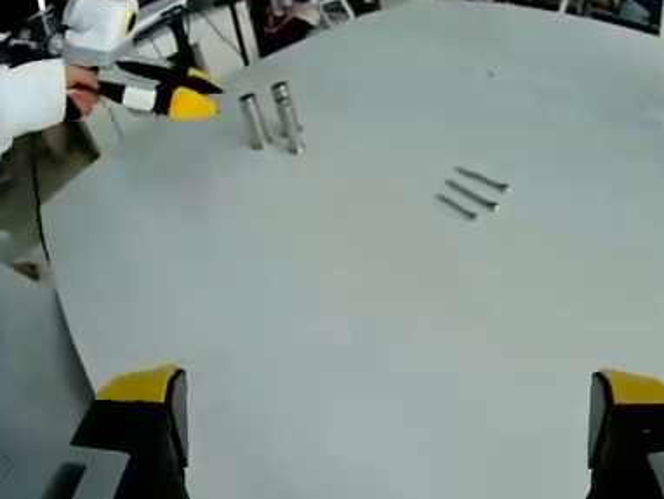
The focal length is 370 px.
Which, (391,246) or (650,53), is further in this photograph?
(650,53)

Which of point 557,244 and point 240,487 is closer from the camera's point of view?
point 240,487

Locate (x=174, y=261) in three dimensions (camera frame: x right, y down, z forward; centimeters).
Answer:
(-14.0, 1.3, 30.8)

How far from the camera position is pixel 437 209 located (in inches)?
11.23

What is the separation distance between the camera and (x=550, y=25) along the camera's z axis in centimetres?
61.7

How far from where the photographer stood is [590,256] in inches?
8.58

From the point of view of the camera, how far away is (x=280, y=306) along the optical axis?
25.2 cm

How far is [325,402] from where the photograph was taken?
0.649 ft

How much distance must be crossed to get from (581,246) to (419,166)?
164 mm

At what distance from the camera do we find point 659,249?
201 mm

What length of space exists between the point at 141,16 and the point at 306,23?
1784 mm

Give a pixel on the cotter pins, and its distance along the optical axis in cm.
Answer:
(470, 193), 28.9 cm

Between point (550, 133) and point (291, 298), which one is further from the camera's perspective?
point (550, 133)

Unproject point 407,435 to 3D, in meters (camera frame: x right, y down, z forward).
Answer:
(0.037, 0.099, 0.175)

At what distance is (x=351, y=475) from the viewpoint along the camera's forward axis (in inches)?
6.52

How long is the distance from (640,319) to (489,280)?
0.111 meters

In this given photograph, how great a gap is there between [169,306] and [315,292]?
120 millimetres

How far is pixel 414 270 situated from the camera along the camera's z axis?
9.82 inches
